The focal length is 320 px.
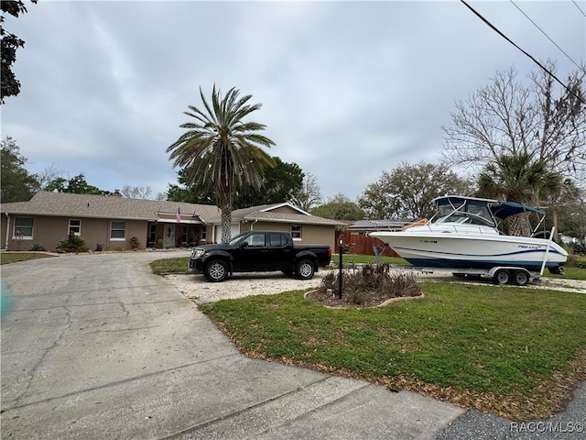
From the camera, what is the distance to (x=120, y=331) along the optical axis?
550 cm

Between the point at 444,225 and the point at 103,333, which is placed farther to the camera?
the point at 444,225

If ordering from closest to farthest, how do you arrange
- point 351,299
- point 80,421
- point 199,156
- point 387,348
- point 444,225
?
1. point 80,421
2. point 387,348
3. point 351,299
4. point 444,225
5. point 199,156

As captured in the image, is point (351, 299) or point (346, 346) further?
point (351, 299)

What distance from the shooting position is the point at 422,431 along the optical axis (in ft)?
9.53

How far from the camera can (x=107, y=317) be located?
628cm

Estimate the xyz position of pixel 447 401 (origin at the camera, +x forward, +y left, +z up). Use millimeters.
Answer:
(3430, -1632, -1913)

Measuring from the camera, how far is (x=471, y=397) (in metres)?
3.49

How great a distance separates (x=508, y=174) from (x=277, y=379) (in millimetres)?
16994

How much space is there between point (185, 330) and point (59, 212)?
66.6 ft

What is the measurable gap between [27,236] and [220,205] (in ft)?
43.3

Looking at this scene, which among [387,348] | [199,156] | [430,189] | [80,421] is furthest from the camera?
[430,189]

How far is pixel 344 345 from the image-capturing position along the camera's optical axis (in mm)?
4742

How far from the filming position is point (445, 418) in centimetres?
311

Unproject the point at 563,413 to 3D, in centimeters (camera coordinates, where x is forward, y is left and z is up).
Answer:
(332, -277, -198)

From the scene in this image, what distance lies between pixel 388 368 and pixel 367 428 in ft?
4.19

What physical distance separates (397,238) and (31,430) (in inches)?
407

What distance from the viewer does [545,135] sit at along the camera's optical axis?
22344mm

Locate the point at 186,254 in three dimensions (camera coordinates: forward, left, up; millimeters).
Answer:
(21062, 6931, -2231)

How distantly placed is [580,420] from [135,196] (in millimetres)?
61634

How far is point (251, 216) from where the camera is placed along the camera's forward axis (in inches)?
891

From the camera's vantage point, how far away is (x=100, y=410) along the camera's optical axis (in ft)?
10.2

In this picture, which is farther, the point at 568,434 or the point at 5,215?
the point at 5,215
